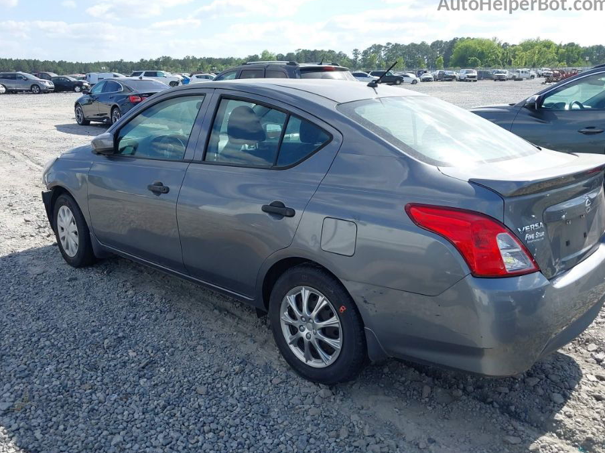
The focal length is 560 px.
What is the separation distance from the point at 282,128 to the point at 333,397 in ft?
5.35

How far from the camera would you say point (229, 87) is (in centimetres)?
384

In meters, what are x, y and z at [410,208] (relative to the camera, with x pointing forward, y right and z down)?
(2.75, 0.53, -0.09)

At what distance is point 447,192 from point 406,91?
1601mm

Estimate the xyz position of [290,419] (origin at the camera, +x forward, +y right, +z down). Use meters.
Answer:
(3.03, -0.07, 1.05)

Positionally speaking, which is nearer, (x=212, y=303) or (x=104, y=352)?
(x=104, y=352)

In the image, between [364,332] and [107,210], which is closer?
[364,332]

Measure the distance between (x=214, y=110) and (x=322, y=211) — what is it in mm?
1300

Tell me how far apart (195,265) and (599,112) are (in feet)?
17.0

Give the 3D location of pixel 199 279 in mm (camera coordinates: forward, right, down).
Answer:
(3929, -728, 378)

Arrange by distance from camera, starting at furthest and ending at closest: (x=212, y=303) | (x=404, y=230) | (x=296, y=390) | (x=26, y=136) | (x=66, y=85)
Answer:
(x=66, y=85) > (x=26, y=136) > (x=212, y=303) > (x=296, y=390) > (x=404, y=230)

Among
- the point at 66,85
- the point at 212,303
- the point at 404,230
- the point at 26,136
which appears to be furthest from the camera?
the point at 66,85

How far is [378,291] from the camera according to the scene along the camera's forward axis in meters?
2.85

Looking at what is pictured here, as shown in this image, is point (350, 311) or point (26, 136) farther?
point (26, 136)

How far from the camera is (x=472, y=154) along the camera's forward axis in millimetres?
3174

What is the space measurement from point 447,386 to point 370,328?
744 millimetres

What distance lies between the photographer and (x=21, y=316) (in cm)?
422

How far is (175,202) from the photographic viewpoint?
3.87 metres

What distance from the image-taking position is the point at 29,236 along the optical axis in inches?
242

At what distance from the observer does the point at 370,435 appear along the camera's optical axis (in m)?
2.90

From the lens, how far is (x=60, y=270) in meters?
5.13

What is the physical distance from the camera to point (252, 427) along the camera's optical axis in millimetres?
2964

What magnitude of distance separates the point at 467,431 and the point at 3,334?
3203mm
